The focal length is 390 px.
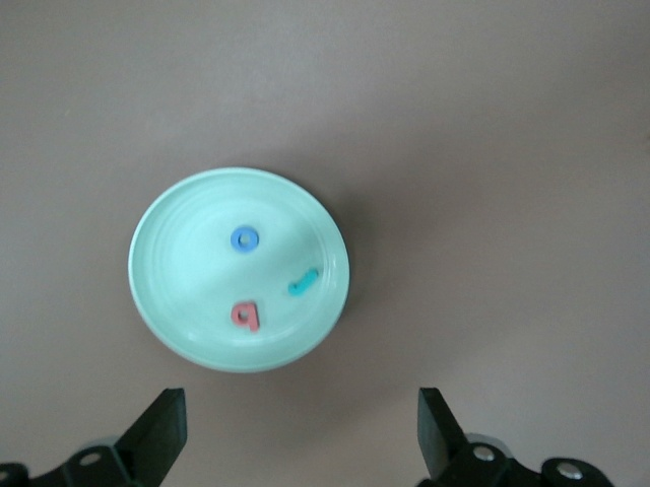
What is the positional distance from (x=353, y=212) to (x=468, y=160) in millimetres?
120

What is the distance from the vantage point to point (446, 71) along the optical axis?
1.147 feet

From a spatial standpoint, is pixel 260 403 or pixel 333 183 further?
pixel 260 403

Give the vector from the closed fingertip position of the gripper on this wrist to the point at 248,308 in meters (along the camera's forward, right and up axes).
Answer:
(0.223, -0.068, 0.002)

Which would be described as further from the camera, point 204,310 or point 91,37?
point 204,310

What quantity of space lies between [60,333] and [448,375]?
0.410m

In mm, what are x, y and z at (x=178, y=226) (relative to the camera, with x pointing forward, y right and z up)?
(360, -137, 19)

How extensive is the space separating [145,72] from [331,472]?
46.8 centimetres

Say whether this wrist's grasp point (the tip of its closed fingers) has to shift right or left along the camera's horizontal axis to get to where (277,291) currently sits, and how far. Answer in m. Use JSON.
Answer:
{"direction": "left", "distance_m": 0.039}

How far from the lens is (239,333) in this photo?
1.300ft

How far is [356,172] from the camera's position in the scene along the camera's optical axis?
1.209ft

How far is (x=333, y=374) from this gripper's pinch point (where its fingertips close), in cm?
27.8

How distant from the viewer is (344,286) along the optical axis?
375 millimetres

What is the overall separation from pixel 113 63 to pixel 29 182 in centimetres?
12.8

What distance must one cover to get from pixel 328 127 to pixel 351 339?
218 millimetres

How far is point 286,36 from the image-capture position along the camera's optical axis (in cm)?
32.8

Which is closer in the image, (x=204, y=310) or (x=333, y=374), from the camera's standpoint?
(x=204, y=310)

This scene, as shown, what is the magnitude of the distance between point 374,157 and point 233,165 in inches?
5.10

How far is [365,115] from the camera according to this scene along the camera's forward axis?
35.4cm

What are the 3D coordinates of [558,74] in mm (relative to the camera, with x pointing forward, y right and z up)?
(360, 212, 160)

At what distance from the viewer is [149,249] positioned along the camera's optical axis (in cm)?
35.7

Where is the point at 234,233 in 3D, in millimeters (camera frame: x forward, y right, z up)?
(367, -88, 13)

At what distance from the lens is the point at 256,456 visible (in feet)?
1.485

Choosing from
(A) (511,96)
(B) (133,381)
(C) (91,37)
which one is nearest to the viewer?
(C) (91,37)

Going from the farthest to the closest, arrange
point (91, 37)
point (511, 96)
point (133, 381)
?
point (133, 381) > point (511, 96) > point (91, 37)

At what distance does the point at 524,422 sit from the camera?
477 millimetres

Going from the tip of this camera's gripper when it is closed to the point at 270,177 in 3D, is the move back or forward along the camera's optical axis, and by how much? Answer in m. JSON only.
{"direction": "forward", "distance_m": 0.170}
